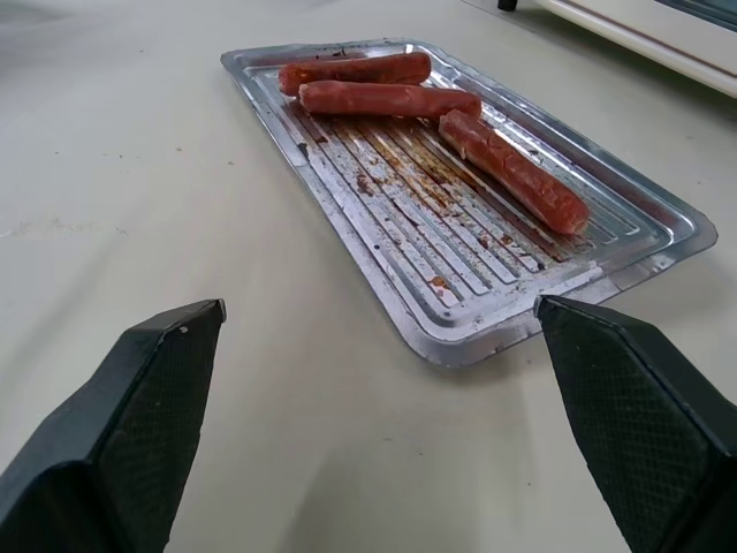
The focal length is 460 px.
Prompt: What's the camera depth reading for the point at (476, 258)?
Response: 16.7 cm.

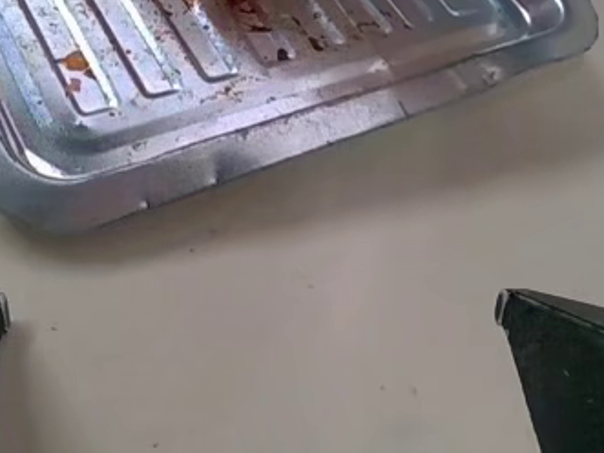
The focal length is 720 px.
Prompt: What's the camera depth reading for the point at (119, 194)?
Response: 11.0 cm.

